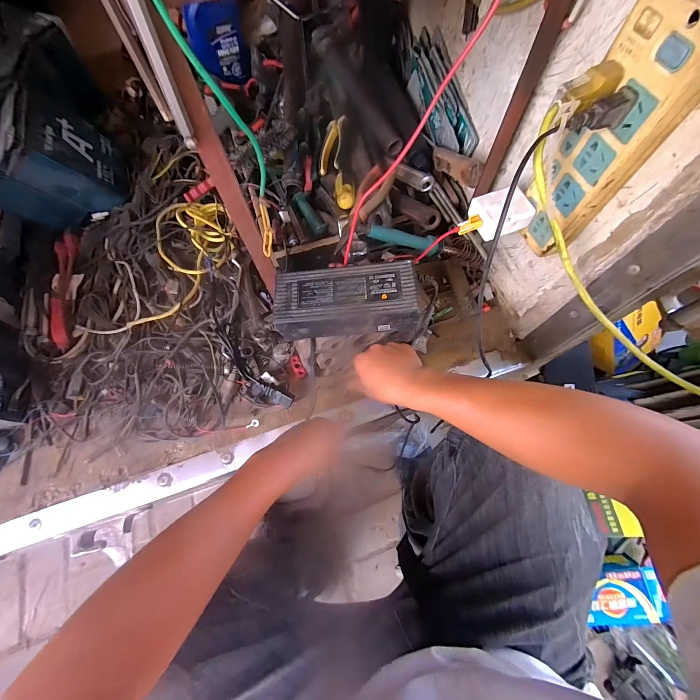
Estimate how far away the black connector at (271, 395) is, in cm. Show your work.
Edge pixels: (248, 385), (291, 405)
True span ≈ 7.8 cm
Apparent span = √((291 − 248)² + (405 − 385)²) = 47 px
Focal length ≈ 310 px
Distance from the camera = focal length × true span / apparent span = 310 × 7.8 / 47 = 51.4 cm
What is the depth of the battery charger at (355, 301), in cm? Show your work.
Edge pixels: (274, 302), (419, 302)
True span ≈ 17.5 cm
Apparent span = 419 − 274 = 145 px
Distance from the camera = focal length × true span / apparent span = 310 × 17.5 / 145 = 37.4 cm
